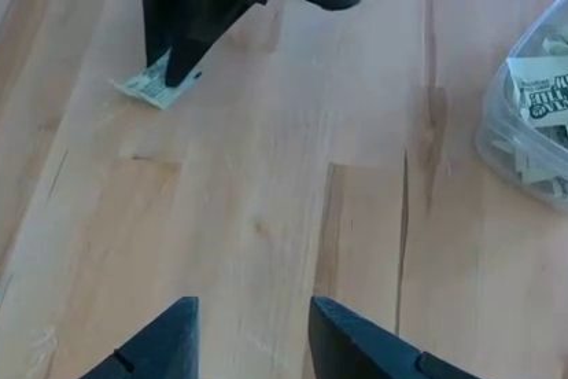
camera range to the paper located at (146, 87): 30 cm
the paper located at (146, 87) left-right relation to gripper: left
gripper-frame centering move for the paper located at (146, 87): left 6 cm, up 5 cm
